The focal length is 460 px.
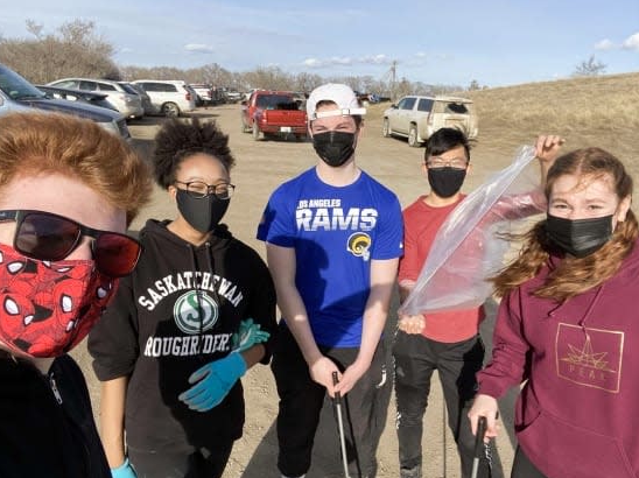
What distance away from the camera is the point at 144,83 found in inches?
1009

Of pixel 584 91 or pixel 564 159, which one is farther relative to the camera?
pixel 584 91

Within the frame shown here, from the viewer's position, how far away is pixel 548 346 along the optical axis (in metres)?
1.84

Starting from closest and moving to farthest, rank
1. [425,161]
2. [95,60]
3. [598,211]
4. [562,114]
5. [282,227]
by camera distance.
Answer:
[598,211] < [282,227] < [425,161] < [562,114] < [95,60]

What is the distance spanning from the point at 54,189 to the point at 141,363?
1019 millimetres

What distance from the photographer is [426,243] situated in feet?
8.65

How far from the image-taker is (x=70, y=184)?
3.46 ft

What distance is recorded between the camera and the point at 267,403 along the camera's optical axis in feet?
11.8

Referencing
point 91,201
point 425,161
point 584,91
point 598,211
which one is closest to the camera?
point 91,201

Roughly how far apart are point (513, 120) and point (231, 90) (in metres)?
54.1

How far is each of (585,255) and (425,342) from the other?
3.56ft

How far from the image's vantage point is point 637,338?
163 cm

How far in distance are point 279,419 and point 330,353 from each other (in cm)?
47

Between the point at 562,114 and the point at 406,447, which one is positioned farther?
the point at 562,114

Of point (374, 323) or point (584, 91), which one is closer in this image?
point (374, 323)

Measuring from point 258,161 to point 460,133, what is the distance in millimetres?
11131

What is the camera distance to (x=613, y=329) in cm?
167

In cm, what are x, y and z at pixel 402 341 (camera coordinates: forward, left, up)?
(272, -49, -60)

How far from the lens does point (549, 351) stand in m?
1.84

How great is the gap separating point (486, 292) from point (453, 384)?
22.0 inches

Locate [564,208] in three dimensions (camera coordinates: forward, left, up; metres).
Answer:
(1.80, -0.97, 0.12)

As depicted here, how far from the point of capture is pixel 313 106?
2448 millimetres

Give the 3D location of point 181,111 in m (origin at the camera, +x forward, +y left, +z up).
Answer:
(26.29, 7.83, 7.25)
